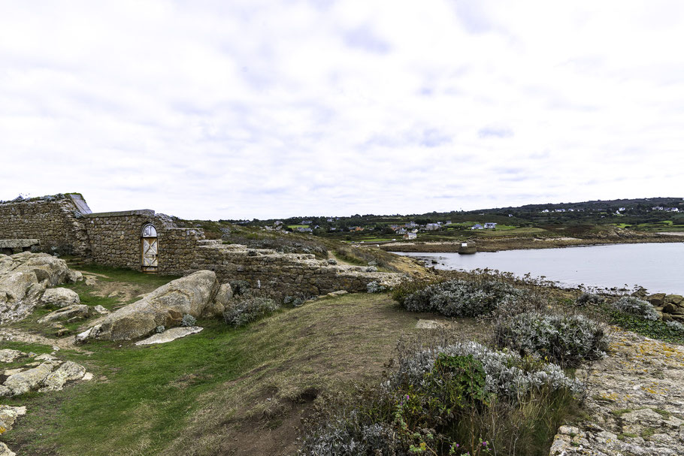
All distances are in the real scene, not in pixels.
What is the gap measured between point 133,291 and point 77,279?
227cm

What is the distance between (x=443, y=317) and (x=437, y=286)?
1.15 m

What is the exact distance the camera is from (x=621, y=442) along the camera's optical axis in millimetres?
2520

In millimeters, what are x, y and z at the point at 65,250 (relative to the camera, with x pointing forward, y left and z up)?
(17078, 14817, -1210)

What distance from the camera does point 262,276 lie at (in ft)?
40.7

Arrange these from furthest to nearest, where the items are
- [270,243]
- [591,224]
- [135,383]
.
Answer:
1. [591,224]
2. [270,243]
3. [135,383]

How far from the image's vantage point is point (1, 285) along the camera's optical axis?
970 centimetres

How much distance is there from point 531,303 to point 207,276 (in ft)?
31.9

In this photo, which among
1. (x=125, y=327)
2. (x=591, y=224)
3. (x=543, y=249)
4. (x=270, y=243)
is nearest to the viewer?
(x=125, y=327)

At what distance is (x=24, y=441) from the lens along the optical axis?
416 cm

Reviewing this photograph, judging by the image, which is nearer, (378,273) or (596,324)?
(596,324)

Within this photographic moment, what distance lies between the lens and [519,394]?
302cm

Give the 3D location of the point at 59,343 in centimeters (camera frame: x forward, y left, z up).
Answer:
(766, 681, -279)

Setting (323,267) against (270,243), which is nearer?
(323,267)

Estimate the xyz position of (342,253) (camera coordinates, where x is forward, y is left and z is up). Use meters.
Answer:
(23.86, -0.03, -1.92)

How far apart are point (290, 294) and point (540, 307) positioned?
828 cm

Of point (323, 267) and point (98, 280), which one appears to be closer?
point (323, 267)

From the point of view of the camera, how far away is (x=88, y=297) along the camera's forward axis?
11.4 meters

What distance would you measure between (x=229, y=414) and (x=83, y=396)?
10.6 feet

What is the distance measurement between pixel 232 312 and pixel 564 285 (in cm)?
1861

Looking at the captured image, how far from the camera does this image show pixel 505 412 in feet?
9.38

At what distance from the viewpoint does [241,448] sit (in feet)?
11.5

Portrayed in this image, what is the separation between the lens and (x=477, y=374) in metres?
3.24
